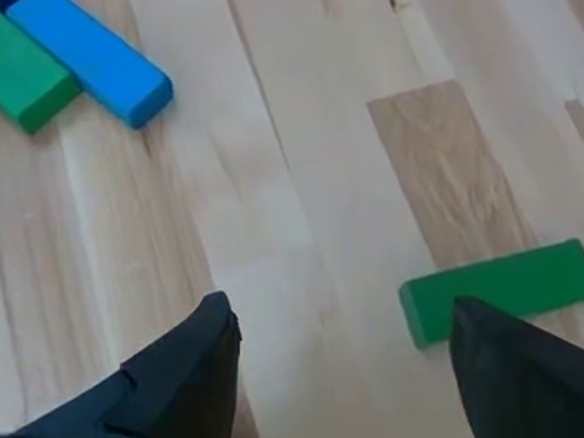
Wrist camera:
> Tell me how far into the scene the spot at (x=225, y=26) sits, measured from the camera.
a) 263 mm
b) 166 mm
a
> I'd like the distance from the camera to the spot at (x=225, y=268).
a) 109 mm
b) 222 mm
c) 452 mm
b
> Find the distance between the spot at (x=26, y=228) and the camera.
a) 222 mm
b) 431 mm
a
